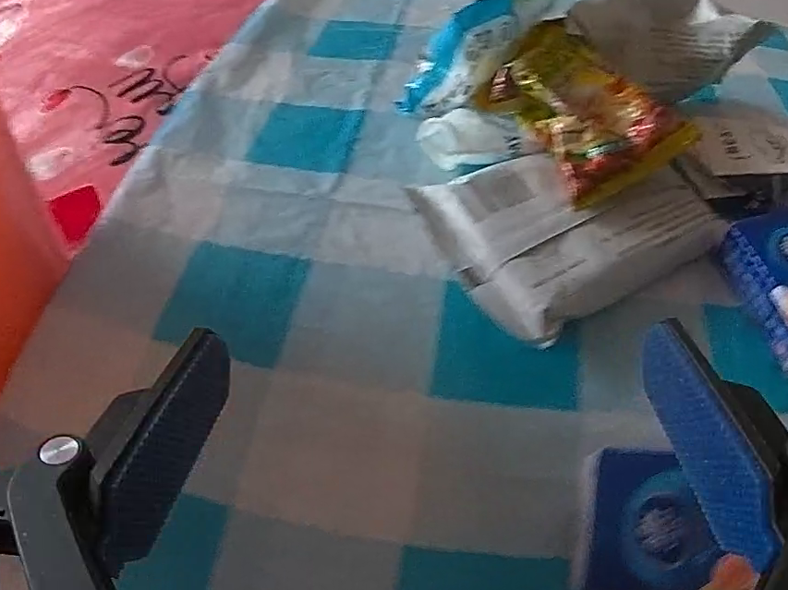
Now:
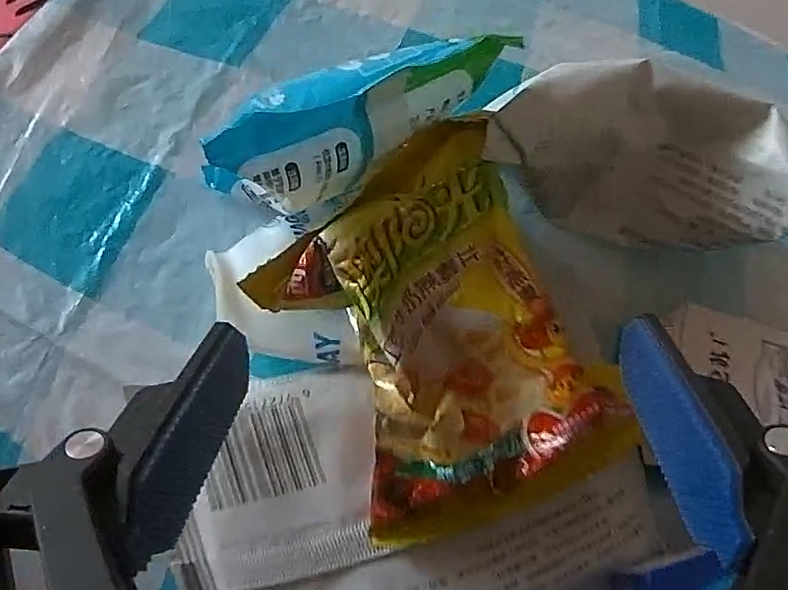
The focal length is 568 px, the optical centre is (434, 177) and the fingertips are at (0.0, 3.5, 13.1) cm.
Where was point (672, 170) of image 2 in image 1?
[660, 41]
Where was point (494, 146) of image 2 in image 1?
[571, 27]
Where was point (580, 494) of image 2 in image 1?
[675, 194]
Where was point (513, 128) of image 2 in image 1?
[578, 17]
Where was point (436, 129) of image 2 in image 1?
[540, 25]
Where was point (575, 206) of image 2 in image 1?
[616, 69]
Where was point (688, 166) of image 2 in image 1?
[668, 36]
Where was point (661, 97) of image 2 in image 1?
[643, 0]
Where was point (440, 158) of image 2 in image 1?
[547, 35]
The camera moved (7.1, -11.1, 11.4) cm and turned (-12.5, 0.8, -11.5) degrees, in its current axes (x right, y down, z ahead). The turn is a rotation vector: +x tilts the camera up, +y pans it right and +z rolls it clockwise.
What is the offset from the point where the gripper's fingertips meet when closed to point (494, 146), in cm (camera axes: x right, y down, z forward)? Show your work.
In image 1: (571, 27)
Lens distortion: small
With the camera's turn undone = (571, 27) rotated by (12.5, -0.8, 11.5) degrees = (616, -81)
Shift in y = -81 - 146 = -227 px
Pixels from centre = -81 - 177 = -258 px
Depth = (focal length × move down - pixels from centre × move ahead) / shift = (568 × (-11.1) - (-258) × 11.4) / (-227) = (-6304.8 - (-2941.2)) / (-227) = -3363.6 / (-227) = 14.8 cm
Right of the camera = (x - centre x) × depth / focal length = (494 - 434) × 14.8 / 568 = 1.6 cm
Down from the camera = (y - centre y) × depth / focal length = (146 - 177) × 14.8 / 568 = -0.8 cm
Offset = (right, down, depth) - fingertips = (1.6, -0.8, 14.8) - (0.0, 3.5, 13.1) = (1.6, -4.3, 1.7) cm
Between the fingers? no
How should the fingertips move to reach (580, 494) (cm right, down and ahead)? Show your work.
In image 1: (675, 194)
Lens distortion: too large to triangulate
Depth by eye ≈ 13.6 cm
Right of the camera ≈ 4.1 cm
Down from the camera ≈ 8.8 cm
Offset = (right, down, depth) - fingertips = (4.1, 8.8, 13.6) - (0.0, 3.5, 13.1) = (4.1, 5.3, 0.5) cm
Between the fingers? no
